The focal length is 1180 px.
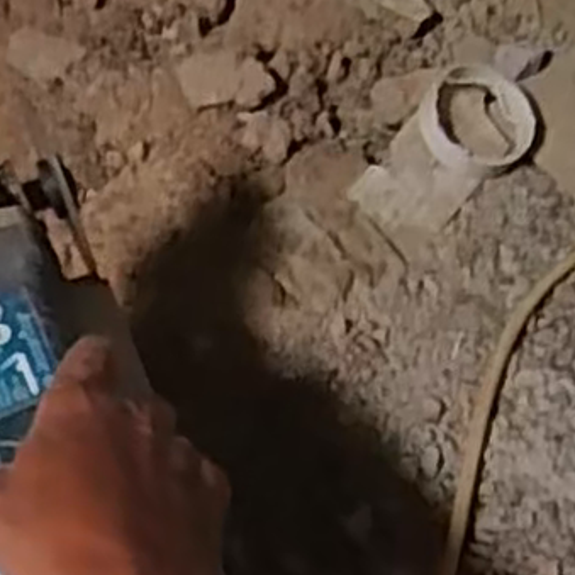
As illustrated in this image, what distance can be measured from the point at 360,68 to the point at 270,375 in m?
0.27

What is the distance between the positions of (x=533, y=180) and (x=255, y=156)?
0.19 m

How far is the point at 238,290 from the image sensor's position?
2.370 feet

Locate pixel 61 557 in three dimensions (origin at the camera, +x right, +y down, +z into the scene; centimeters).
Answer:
(-7.6, 9.1, 39.5)

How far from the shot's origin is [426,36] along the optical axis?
2.877ft

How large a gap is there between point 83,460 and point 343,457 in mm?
270

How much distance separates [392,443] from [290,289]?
0.382 ft

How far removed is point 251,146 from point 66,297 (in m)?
0.27

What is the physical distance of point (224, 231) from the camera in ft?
2.48

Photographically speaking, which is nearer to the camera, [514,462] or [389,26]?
[514,462]

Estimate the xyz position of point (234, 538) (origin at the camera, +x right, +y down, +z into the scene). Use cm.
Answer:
(-2.8, 13.6, 63.6)

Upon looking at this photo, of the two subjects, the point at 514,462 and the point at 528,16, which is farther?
the point at 528,16

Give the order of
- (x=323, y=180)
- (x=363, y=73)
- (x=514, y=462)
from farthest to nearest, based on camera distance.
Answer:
1. (x=363, y=73)
2. (x=323, y=180)
3. (x=514, y=462)

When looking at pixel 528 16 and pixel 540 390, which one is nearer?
pixel 540 390

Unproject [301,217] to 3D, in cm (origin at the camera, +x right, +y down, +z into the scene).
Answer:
(0.9, -4.3, 74.2)

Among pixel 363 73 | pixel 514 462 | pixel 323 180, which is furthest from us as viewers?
pixel 363 73

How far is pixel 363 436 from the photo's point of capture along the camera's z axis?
2.220 feet

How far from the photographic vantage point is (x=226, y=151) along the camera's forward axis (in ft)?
2.63

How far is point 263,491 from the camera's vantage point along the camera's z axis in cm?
65.2

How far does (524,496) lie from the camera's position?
0.67 m

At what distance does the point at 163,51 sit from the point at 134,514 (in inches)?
19.83

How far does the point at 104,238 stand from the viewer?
76.1 centimetres

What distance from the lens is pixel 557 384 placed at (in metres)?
0.71
